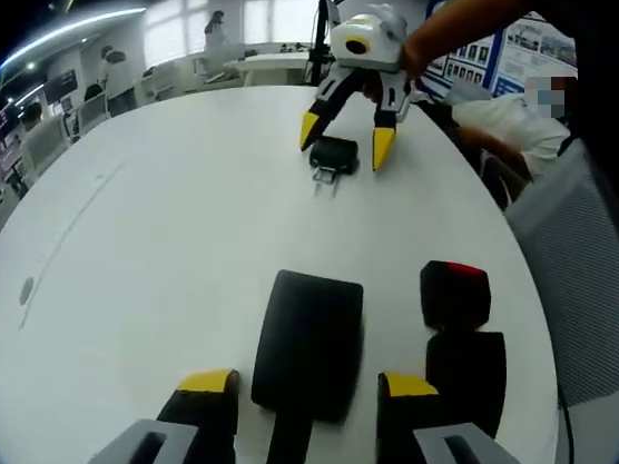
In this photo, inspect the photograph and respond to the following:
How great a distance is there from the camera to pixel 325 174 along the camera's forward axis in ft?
0.818

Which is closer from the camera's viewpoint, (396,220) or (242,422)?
(242,422)

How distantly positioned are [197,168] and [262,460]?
0.950 feet

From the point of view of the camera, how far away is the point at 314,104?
10.38 inches

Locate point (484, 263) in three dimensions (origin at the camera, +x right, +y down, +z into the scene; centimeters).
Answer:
(17.0, 2.4, 18.2)

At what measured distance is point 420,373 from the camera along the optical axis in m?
0.117

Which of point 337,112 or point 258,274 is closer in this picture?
point 258,274

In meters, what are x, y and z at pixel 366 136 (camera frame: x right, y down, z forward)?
(0.088, -0.150, 0.338)

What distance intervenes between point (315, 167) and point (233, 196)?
95 millimetres

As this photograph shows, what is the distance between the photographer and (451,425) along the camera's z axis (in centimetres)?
4.8

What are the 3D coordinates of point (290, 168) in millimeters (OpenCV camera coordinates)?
(-21, -71, 258)

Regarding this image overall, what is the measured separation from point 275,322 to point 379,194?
0.571 ft

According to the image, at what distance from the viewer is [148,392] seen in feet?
0.314

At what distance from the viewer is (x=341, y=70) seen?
0.821 feet

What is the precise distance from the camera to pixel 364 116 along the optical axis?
41.2 centimetres

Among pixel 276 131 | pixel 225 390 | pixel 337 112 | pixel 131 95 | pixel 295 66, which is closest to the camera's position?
pixel 225 390

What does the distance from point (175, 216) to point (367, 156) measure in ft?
0.776

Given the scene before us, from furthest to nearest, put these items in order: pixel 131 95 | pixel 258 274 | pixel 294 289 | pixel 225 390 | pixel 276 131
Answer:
pixel 131 95 > pixel 276 131 > pixel 258 274 > pixel 294 289 > pixel 225 390

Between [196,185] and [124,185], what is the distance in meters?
0.127

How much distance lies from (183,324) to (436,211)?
0.252 meters

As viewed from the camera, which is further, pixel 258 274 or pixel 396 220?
pixel 396 220

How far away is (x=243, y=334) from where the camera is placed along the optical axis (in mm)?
132

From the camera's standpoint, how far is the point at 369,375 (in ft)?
0.384
